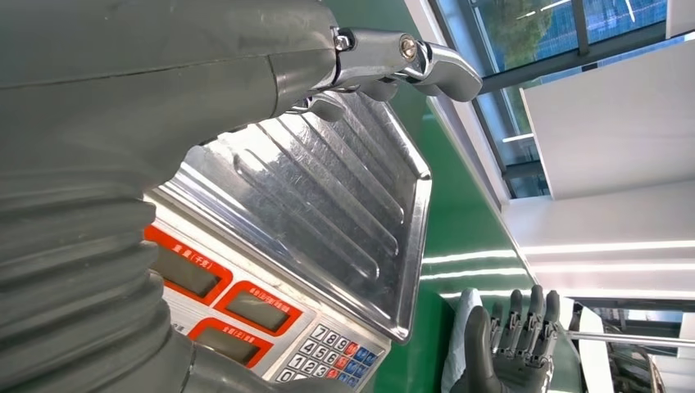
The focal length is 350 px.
The surface at column 234, row 345 is at a depth of 0.225m.
